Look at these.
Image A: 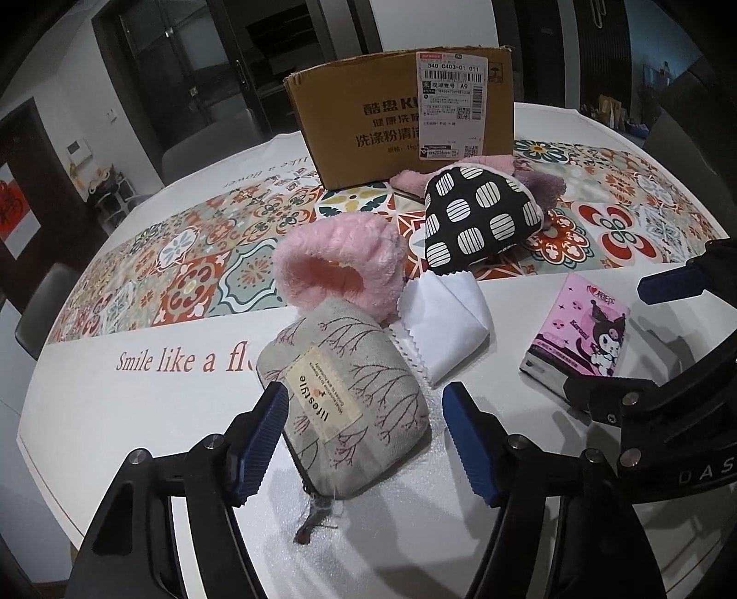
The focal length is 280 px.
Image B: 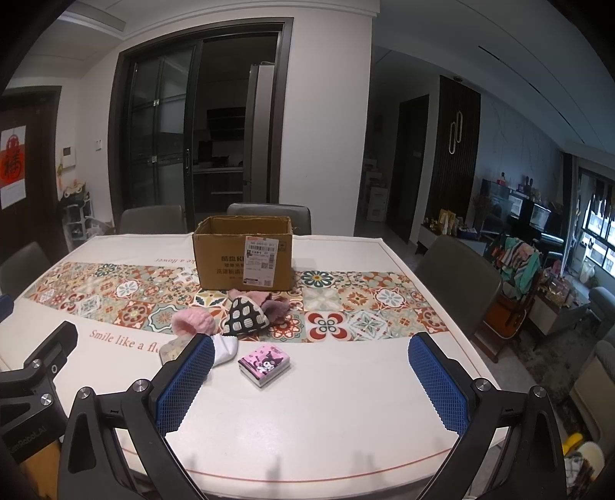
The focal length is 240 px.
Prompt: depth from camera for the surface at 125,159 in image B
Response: 57.0 in

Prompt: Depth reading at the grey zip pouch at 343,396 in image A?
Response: 5.3 in

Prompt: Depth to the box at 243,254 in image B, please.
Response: 20.6 in

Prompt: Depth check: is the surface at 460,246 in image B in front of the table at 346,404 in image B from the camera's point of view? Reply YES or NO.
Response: NO

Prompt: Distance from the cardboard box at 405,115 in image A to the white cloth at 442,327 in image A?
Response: 8.8 in

